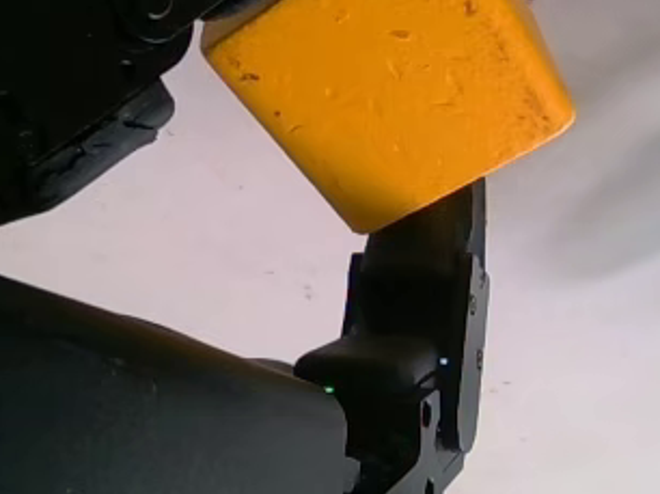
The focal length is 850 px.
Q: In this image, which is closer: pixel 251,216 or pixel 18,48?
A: pixel 18,48
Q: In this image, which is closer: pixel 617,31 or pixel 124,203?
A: pixel 617,31
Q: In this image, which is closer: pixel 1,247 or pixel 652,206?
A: pixel 652,206
